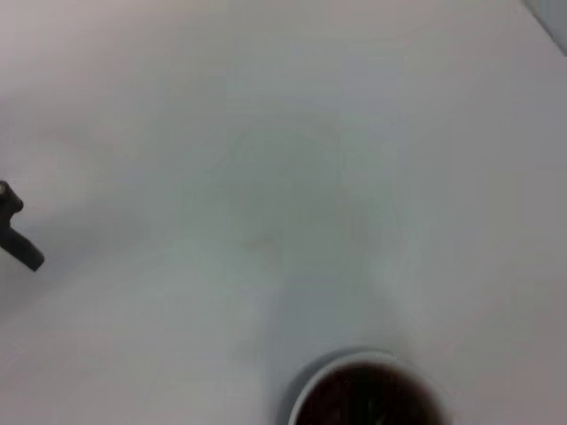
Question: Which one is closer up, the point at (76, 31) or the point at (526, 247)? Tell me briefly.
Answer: the point at (526, 247)

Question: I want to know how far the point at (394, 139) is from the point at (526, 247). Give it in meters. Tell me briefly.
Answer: Straight line: 0.11 meters.

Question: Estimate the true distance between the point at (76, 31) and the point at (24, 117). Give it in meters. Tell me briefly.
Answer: Around 0.08 meters.

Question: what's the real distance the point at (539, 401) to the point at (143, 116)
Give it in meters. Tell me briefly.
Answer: That's roughly 0.32 meters.

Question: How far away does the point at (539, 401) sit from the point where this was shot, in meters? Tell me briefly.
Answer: Depth: 0.33 meters.

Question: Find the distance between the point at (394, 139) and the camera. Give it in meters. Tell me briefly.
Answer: 0.38 meters from the camera.

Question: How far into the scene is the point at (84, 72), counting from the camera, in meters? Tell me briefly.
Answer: 0.40 meters or so.

